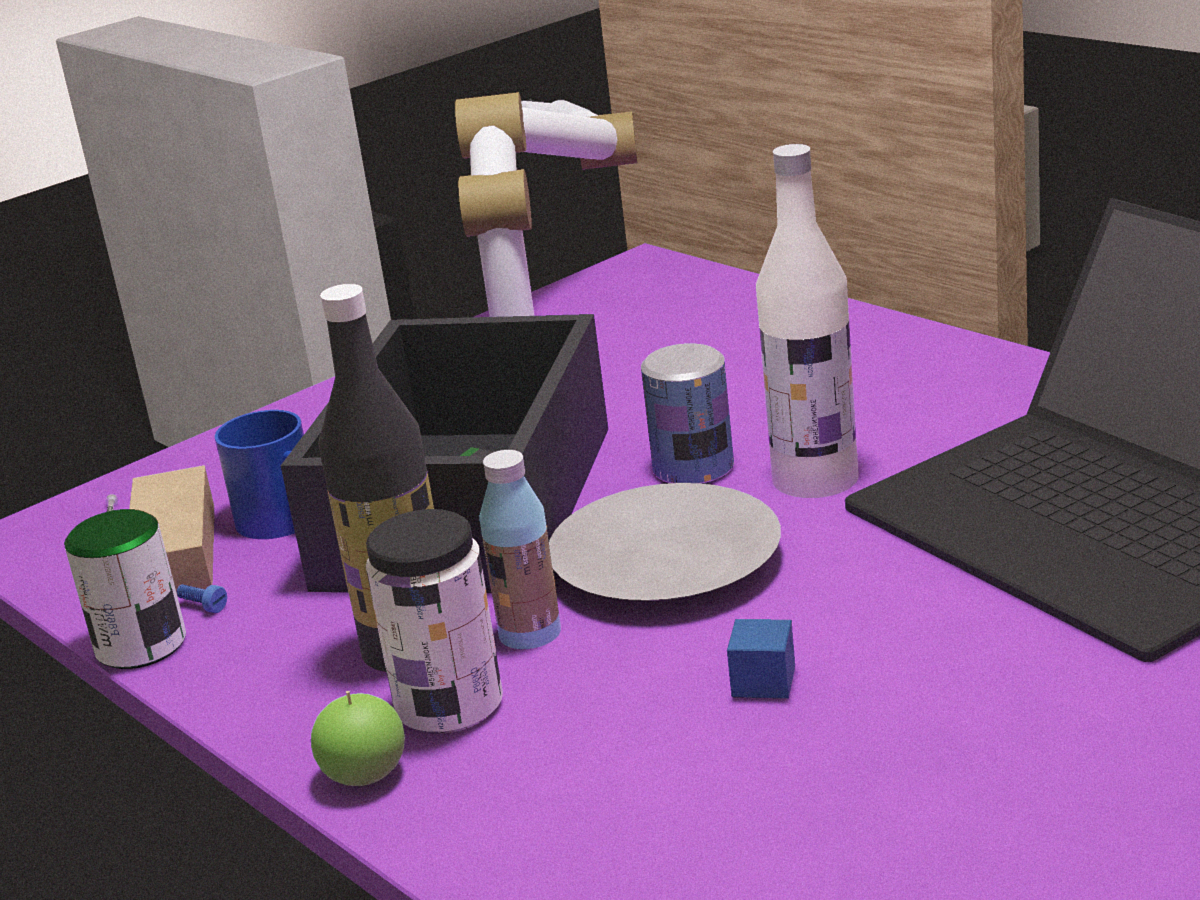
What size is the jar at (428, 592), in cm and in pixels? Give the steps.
Physical span ≈ 16.3 cm
Edges: (413, 511), (456, 731)
Apparent span = √((456 - 413)² + (731 - 511)²) = 224 px
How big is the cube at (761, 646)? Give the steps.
Physical span ≈ 5.7 cm
Edges: (761, 619), (761, 697)
Apparent span = 697 - 619 = 78 px
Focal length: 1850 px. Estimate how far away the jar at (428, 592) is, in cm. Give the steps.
Distance = focal length × physical span / apparent span = 1850 × 16.3 / 224 = 134.6 cm
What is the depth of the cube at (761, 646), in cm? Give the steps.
Distance = focal length × physical span / apparent span = 1850 × 5.7 / 78 = 135.2 cm
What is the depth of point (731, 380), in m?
1.835
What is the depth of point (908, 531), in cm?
150.5
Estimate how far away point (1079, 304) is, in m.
1.646
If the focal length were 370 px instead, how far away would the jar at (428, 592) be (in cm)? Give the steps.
Distance = focal length × physical span / apparent span = 370 × 16.3 / 224 = 26.9 cm
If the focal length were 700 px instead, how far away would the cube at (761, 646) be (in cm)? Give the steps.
Distance = focal length × physical span / apparent span = 700 × 5.7 / 78 = 51.2 cm
